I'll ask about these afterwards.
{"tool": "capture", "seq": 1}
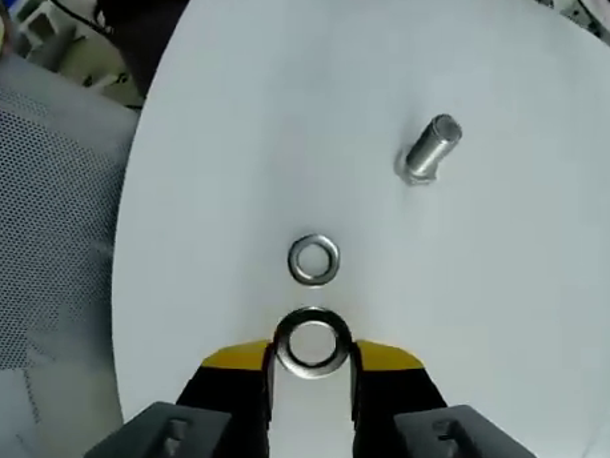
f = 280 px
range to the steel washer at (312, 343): 19.2 cm
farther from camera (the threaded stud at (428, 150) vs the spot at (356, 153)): The spot at (356, 153)
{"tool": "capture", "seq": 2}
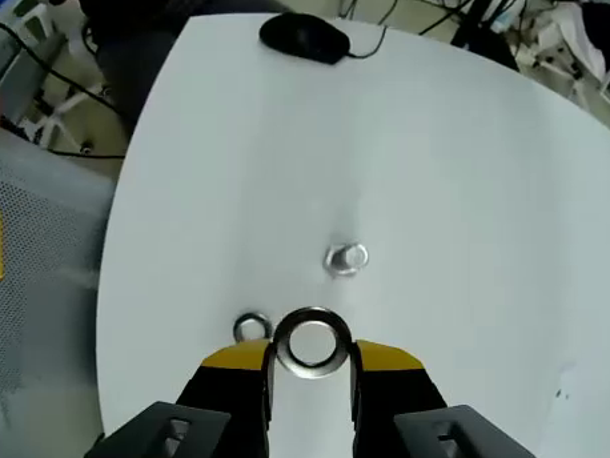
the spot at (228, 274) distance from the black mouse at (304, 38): 27.2 cm
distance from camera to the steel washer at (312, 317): 13.0 cm
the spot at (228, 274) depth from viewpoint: 25.0 cm
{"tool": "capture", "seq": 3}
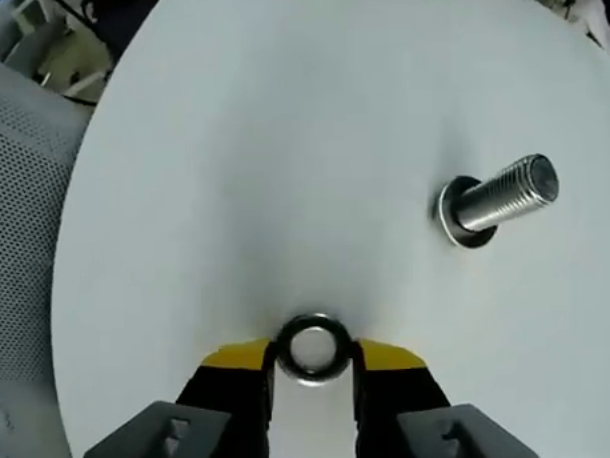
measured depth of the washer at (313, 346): 12.8 cm
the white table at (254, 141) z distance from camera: 14.6 cm
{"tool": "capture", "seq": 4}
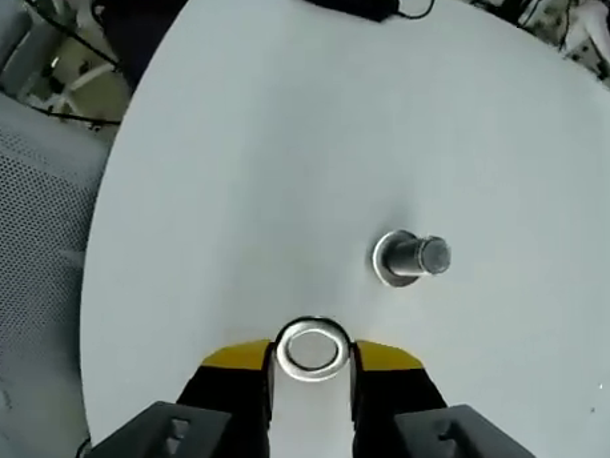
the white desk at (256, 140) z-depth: 20.2 cm
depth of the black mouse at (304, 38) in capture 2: 27.0 cm
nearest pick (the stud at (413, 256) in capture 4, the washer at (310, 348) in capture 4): The stud
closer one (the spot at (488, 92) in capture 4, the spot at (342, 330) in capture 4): The spot at (342, 330) in capture 4
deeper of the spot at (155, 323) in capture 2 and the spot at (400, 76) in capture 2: The spot at (400, 76) in capture 2
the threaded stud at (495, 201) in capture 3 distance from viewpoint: 9.5 cm
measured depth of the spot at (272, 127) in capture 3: 14.7 cm
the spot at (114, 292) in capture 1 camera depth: 20.8 cm
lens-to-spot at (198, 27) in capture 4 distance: 22.0 cm
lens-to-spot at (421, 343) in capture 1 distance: 18.6 cm
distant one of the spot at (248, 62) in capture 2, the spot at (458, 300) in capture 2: The spot at (248, 62) in capture 2
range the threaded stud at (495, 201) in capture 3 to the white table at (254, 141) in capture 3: 12.2 cm
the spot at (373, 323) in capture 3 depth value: 13.1 cm
